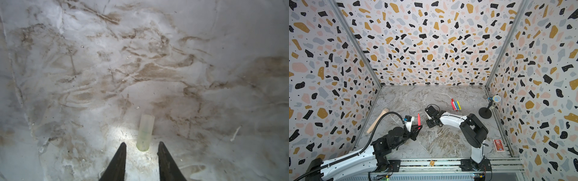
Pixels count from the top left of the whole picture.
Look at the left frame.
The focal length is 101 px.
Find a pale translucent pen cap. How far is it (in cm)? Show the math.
Location: (145, 132)
Opposite edges: (142, 151), (148, 114)
Apparent size = sqrt((148 - 142)^2 + (151 - 114)^2) = 37 px
Real size ≈ 4.3 cm
Depth = focal length * real size / apparent size = 101 * 4.3 / 37 = 11.7 cm
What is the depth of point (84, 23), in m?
0.130
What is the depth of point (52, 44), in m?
0.137
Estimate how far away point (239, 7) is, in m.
0.107
